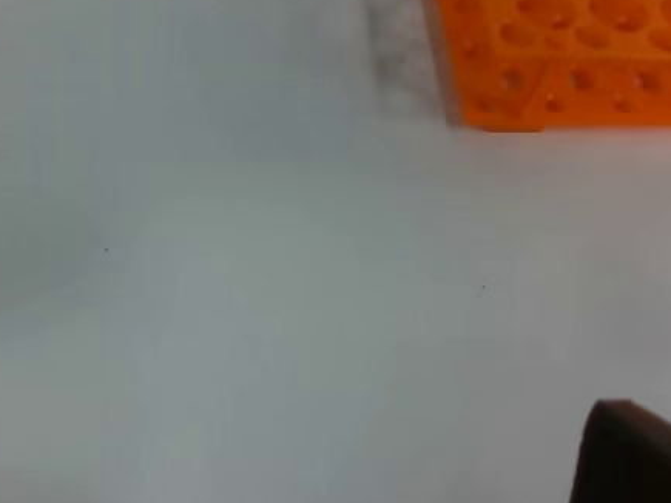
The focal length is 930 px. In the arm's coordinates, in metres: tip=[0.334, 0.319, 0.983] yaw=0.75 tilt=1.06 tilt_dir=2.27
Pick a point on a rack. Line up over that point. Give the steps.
Rack: at (569, 5)
Spot straight below the gripper: below the picture
Offset right in the picture ~ 0.183 m
Offset up in the picture ~ 0.305 m
Picture right, in the arm's axes = (cos(yaw), sin(yaw)) = (cos(0.75), sin(0.75)) = (0.732, 0.682)
Picture up, in the arm's axes = (-sin(yaw), cos(yaw)) = (-0.682, 0.732)
Move = offset right * picture right + offset up * picture up = 0.183 * (0.732, 0.682) + 0.305 * (-0.682, 0.732) = (-0.074, 0.348) m
Goal = tip + move = (0.334, 0.319) + (-0.074, 0.348) = (0.260, 0.667) m
Length of the move = sqrt((-0.074)**2 + 0.348**2) = 0.356 m
Lined up already (within 0.02 m)? 0.356 >= 0.02, so no
